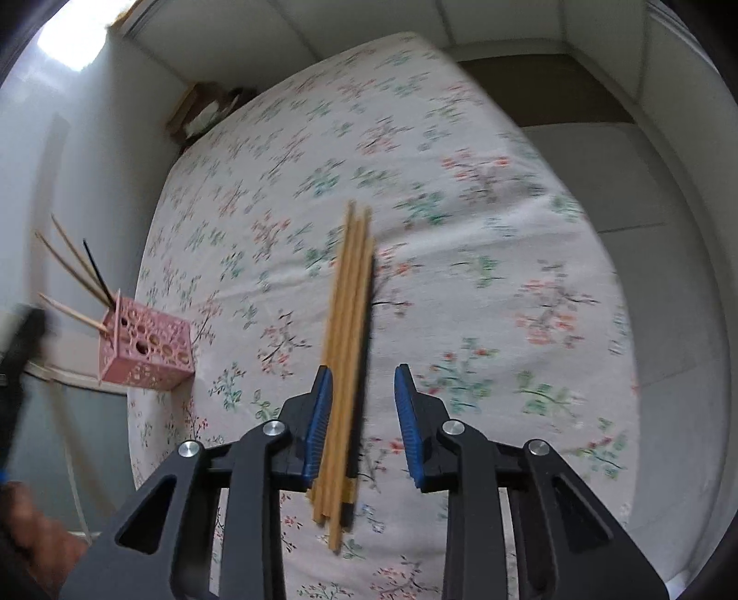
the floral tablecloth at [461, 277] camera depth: 6.9in
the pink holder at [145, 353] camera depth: 8.6in
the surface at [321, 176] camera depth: 10.1in
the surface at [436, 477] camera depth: 2.4in
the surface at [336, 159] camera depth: 10.1in
